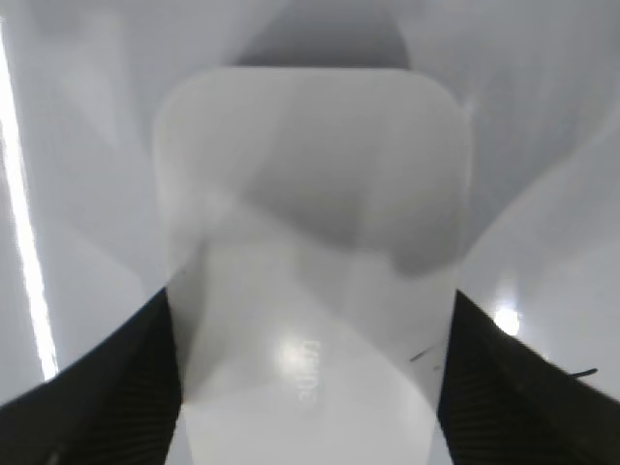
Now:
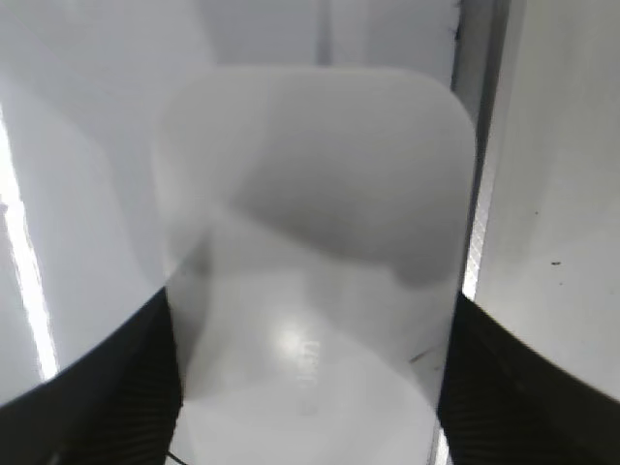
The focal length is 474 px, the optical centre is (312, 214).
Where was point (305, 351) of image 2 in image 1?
moved
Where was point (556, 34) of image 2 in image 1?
out of view
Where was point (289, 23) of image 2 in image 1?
out of view
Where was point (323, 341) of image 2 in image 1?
moved
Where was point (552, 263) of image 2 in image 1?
out of view
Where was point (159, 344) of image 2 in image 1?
on the gripper
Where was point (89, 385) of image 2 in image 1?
on the gripper
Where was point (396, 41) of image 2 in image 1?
out of view
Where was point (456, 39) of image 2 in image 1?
out of view
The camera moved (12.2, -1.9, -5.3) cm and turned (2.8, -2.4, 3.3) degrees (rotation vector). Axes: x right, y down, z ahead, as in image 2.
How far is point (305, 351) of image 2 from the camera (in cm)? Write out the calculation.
Match in image 1: it moved, so can't triangulate
Depth: about 10.1 cm
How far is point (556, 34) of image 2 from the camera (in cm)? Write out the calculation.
Match in image 1: out of view, so can't triangulate
Depth: about 14.8 cm
